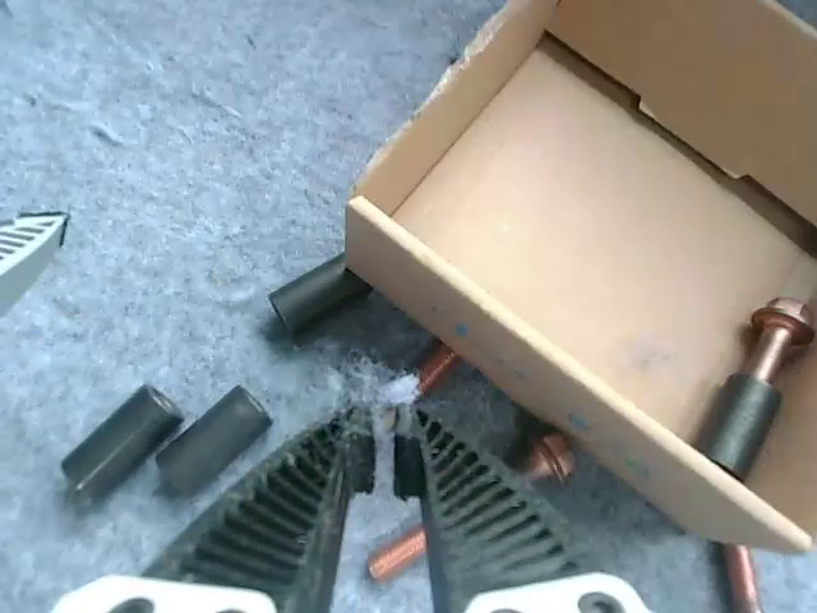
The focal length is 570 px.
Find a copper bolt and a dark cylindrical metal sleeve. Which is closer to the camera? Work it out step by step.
Copper bolt: pixel (784, 322), depth ≈ 20.4 cm
Dark cylindrical metal sleeve: pixel (123, 441), depth ≈ 18.0 cm
Depths: 18.0 < 20.4
Answer: dark cylindrical metal sleeve
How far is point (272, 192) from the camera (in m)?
0.23
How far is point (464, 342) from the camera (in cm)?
18.5
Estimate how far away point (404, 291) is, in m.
0.18
